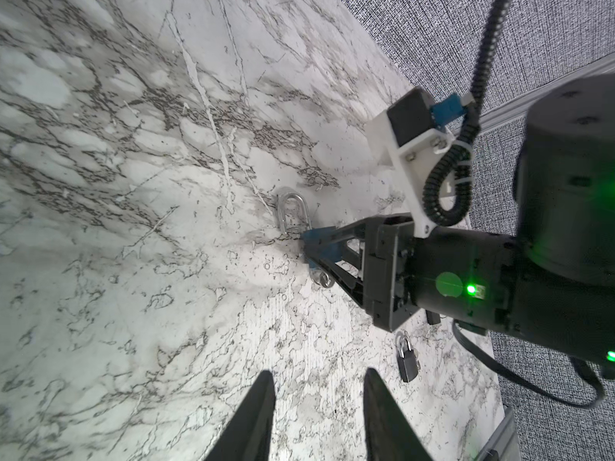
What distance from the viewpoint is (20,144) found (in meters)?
0.142

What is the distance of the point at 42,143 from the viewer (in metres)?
0.148

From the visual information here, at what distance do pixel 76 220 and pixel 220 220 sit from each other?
0.083 metres

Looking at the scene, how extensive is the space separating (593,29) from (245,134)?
2.573ft

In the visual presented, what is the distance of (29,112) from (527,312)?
0.282m

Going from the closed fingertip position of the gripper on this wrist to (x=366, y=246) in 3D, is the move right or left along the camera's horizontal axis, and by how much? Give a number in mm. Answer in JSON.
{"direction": "right", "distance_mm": 37}

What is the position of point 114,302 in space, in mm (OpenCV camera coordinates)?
(-111, 39, 152)

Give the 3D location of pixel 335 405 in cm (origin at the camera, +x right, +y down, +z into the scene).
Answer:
(2.7, 15.8, 24.4)

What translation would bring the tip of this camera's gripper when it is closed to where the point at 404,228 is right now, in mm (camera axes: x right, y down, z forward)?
(57, -54, 64)

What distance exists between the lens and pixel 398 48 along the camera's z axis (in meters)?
0.553

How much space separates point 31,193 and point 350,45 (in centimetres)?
43.8

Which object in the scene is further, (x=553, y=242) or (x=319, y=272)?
(x=319, y=272)

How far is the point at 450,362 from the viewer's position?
43.4 cm

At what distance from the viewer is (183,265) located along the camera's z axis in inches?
7.16

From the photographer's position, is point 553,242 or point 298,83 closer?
point 553,242

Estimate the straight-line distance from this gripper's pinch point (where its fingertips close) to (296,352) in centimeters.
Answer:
14.5

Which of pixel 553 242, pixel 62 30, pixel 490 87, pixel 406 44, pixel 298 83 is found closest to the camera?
pixel 553 242

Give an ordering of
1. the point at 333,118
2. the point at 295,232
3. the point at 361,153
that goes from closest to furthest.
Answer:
the point at 295,232 < the point at 333,118 < the point at 361,153

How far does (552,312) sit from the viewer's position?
12.0 cm

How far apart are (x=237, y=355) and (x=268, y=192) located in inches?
5.20

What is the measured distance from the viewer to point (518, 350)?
62.6 cm

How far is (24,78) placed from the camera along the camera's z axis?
0.490 ft

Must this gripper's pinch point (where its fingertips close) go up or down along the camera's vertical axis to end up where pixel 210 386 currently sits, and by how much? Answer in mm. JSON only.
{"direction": "down", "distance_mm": 46}

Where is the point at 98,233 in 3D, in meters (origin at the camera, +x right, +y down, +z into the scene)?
(-0.121, 0.002, 0.155)

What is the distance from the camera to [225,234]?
0.207 metres

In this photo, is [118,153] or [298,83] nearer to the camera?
[118,153]

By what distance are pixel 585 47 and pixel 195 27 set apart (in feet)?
2.707
